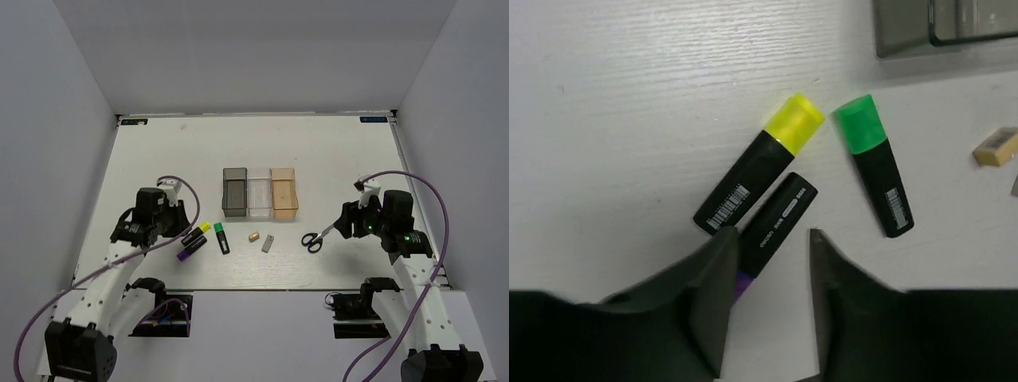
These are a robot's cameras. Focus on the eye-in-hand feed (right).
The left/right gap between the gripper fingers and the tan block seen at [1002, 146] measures 16 cm to the right.
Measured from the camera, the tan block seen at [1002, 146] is 25 cm away.
